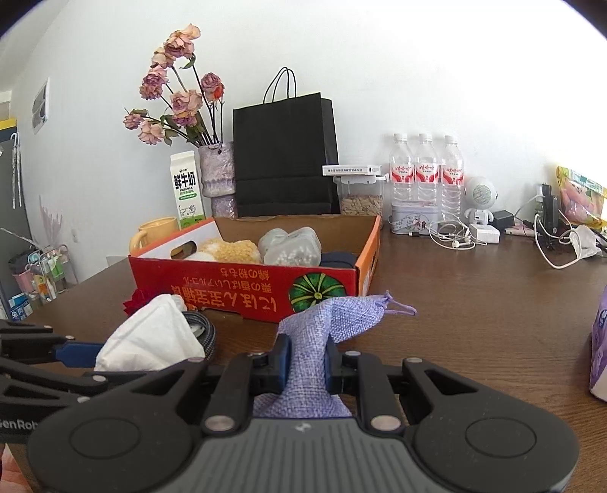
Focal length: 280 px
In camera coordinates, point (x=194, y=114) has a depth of 0.583 metres.
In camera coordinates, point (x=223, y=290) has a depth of 0.308 metres.
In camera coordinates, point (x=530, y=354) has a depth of 0.202 metres.
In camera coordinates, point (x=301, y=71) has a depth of 0.619 metres.
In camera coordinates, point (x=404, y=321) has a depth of 0.286 metres.
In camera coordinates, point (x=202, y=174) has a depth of 0.707 metres.
